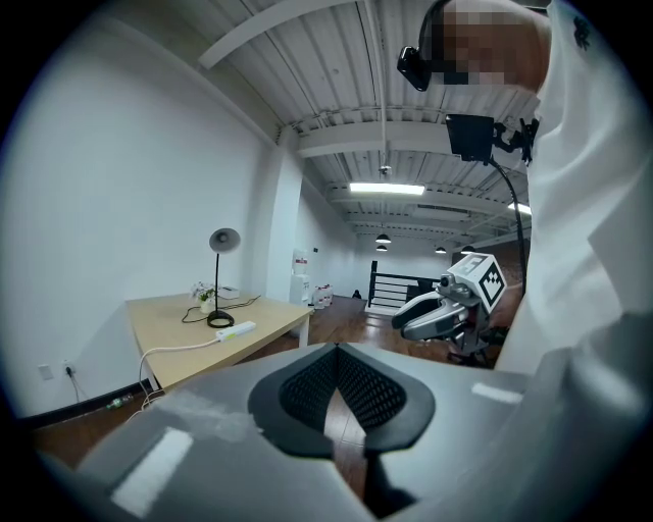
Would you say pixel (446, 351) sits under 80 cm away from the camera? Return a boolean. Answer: False
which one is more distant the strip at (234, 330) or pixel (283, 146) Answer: Pixel (283, 146) is the more distant one.
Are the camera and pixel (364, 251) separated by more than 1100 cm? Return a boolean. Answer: False
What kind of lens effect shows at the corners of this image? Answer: Dark, rounded fisheye vignetting
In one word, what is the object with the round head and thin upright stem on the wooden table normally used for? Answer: Lighting
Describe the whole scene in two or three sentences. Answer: A fisheye view shows a large white-walled room with a corrugated ceiling, exposed beams and a dark wooden floor. On the left, a light wooden table holds a desk lamp, a small potted plant and a white power strip, while a person in white stands on the right near a gripper device with a black-and-white marker. The camera's own grey gripper, with black perforated fingertips, fills the bottom of the view.
